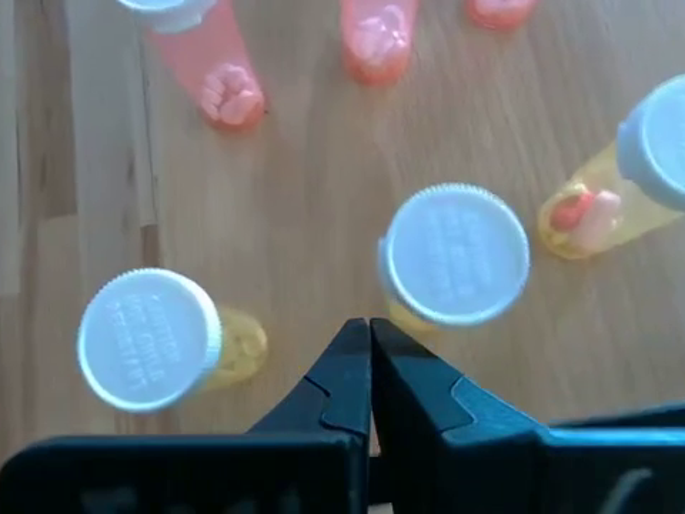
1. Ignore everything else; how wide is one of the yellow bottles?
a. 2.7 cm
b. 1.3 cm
a
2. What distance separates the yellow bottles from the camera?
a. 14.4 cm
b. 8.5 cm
b
